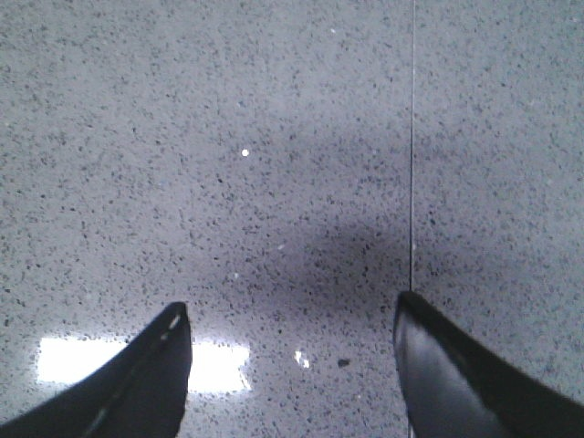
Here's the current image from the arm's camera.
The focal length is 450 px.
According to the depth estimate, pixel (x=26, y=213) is 26.6 cm from the camera.
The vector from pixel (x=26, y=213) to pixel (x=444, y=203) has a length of 25.2 cm.
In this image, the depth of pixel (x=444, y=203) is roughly 28.1 cm.
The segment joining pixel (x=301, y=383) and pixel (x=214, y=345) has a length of 5.5 cm.
